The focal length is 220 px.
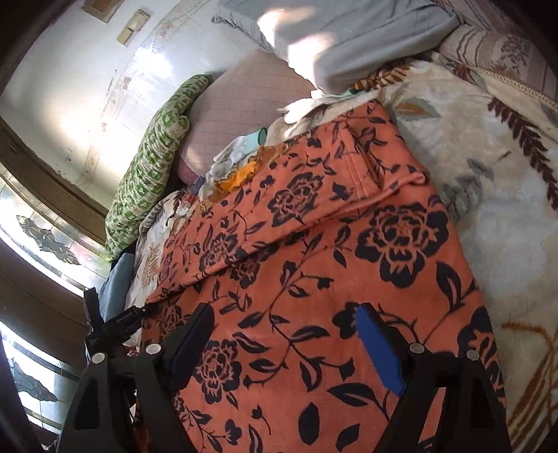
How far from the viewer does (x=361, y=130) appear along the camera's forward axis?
220 millimetres

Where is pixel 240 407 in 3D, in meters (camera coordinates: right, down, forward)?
(-0.038, 0.142, 0.147)

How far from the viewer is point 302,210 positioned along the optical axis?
222mm

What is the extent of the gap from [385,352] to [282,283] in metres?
0.127

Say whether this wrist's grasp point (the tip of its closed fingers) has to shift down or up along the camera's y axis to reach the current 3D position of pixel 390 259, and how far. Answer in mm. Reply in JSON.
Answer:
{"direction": "up", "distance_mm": 26}

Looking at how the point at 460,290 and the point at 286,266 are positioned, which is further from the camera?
the point at 286,266

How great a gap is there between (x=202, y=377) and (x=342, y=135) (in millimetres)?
316

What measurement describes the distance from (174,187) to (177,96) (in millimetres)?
309

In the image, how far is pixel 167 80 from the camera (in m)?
0.569

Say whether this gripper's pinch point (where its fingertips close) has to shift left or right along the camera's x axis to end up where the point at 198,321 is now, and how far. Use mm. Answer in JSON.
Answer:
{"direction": "left", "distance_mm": 41}

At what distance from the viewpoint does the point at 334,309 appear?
5.96 inches

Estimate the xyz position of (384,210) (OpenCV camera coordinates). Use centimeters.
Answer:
(8.7, -3.0, 16.7)

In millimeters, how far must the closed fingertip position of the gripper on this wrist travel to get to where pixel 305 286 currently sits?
49

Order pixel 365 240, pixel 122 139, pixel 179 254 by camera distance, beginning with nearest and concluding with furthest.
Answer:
pixel 365 240
pixel 179 254
pixel 122 139

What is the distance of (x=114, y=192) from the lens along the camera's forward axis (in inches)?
41.95

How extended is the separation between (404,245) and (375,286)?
0.037 m

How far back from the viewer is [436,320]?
0.099 meters

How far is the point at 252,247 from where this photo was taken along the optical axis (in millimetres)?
238

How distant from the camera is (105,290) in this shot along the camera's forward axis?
609 millimetres

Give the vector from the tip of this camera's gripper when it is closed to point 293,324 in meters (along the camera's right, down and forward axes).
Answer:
(0.007, 0.027, 0.033)

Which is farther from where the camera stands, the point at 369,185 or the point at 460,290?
the point at 369,185

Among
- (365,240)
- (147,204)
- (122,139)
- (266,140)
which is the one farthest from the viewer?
(122,139)

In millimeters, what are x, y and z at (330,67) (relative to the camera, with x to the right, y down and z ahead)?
(73, -276, 241)

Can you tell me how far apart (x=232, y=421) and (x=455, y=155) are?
327 millimetres

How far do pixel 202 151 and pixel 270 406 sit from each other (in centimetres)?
59.8

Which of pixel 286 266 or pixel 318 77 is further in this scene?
pixel 318 77

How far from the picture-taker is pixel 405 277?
128 millimetres
